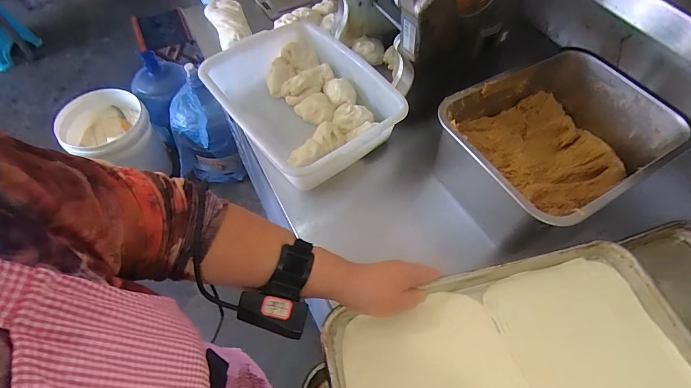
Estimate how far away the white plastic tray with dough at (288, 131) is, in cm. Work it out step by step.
Edges: (251, 35), (362, 157)
Physical span ≈ 32.8 cm
Span in the image = √((362 − 251)² + (157 − 35)²) = 165 px
Focal length ≈ 360 px
Depth = focal length × physical span / span in the image = 360 × 32.8 / 165 = 71.6 cm
